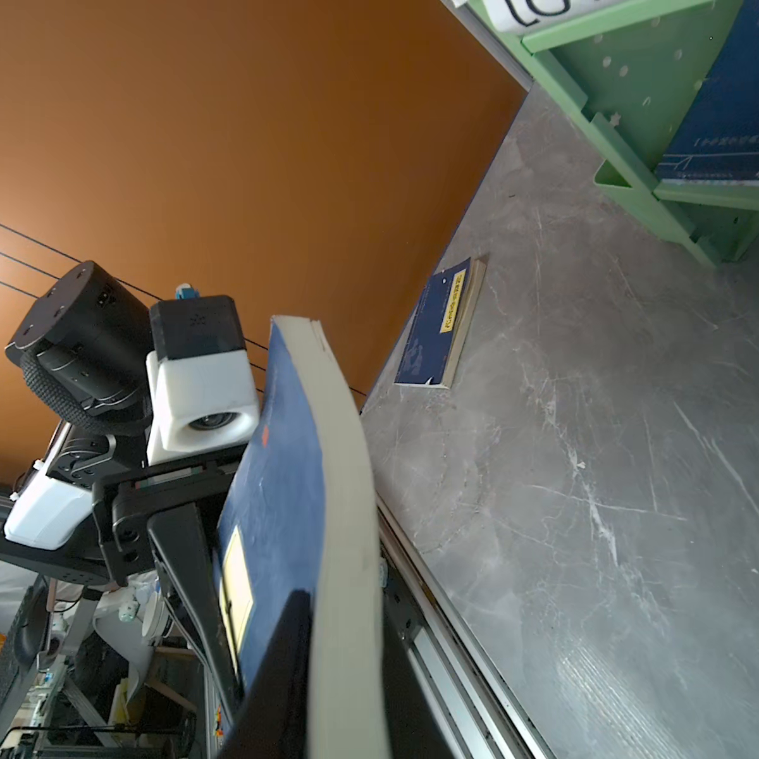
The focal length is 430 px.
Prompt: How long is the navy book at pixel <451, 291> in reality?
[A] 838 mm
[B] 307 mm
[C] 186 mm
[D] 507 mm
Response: C

